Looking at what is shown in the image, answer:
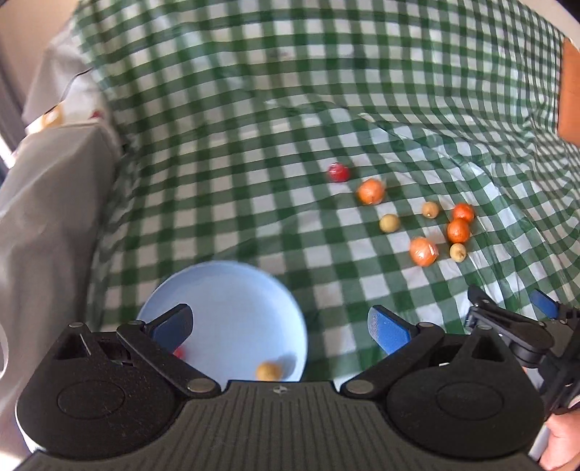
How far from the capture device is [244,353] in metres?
0.28

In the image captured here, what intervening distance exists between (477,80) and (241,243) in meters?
0.73

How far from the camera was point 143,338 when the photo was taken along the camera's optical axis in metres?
0.08

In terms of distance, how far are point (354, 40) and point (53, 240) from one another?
0.63 metres

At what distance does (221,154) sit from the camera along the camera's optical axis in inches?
18.70

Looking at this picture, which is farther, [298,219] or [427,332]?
[298,219]

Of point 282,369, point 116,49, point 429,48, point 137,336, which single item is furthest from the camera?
point 429,48

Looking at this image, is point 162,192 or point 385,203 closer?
point 385,203

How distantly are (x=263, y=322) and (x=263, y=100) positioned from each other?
1.347 ft

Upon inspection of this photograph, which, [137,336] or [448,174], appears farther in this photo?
[448,174]

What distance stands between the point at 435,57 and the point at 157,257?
717 millimetres

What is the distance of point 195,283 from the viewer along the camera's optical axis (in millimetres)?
320

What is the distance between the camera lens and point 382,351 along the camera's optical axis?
0.895 ft

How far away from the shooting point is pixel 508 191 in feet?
1.29

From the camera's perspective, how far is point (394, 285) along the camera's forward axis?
32.1 centimetres

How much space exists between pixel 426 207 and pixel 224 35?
1.589 feet

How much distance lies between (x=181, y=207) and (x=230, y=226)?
0.10 metres

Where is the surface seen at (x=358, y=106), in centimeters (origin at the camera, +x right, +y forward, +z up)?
(15.7, 49.4, 28.1)

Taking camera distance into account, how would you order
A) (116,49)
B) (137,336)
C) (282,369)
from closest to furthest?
(137,336), (282,369), (116,49)

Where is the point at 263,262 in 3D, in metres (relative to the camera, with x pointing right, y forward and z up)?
(-0.025, 0.350, -0.027)

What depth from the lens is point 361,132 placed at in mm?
472

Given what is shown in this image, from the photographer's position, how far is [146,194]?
43.3 centimetres

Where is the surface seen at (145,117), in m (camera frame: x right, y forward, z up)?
(-0.287, 0.468, 0.259)
